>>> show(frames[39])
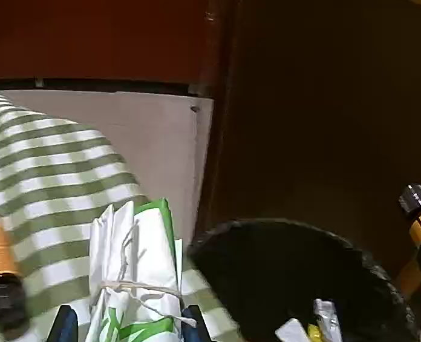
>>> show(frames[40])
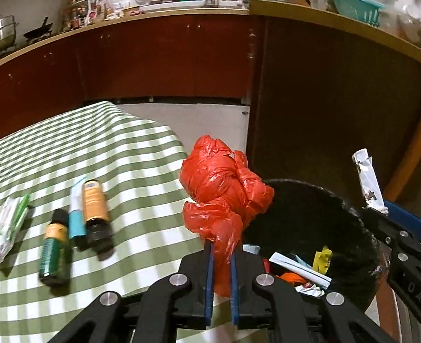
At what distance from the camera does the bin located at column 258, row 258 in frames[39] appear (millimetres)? 348 mm from the camera.
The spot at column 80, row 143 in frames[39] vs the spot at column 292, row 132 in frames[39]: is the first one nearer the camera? yes
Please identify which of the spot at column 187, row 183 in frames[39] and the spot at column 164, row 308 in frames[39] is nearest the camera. Closer: the spot at column 164, row 308 in frames[39]
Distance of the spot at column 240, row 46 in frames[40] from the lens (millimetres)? The spot at column 240, row 46 in frames[40] sits about 1437 mm away.
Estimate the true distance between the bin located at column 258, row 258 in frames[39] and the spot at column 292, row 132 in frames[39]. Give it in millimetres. Roughly 364 mm in a straight line.
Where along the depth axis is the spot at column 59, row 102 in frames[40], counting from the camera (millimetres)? Roughly 1452 mm.
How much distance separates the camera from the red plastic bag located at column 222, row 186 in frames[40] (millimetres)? Maybe 126 mm.
